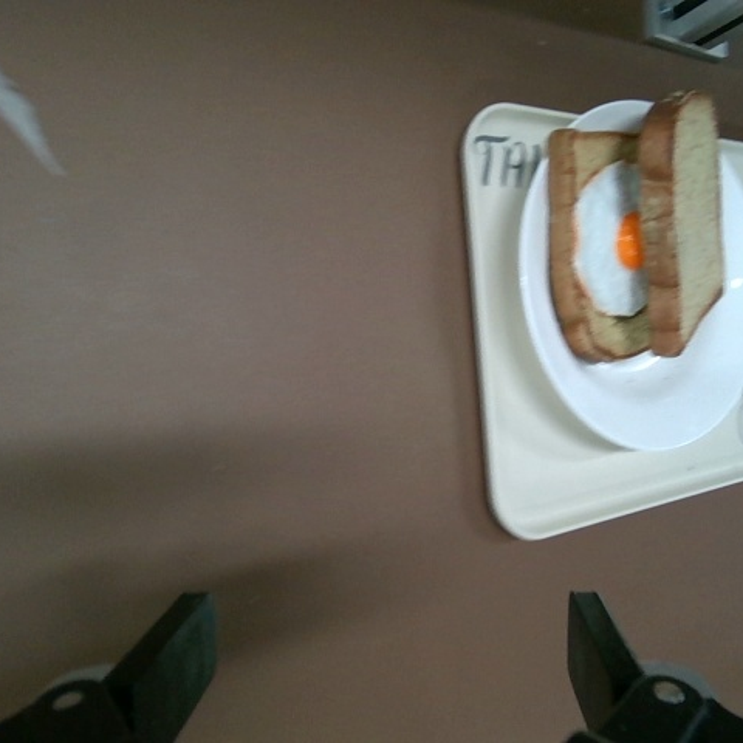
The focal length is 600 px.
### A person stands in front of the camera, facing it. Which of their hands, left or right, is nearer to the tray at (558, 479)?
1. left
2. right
1. left

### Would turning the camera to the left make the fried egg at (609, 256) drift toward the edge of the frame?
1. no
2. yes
2. yes

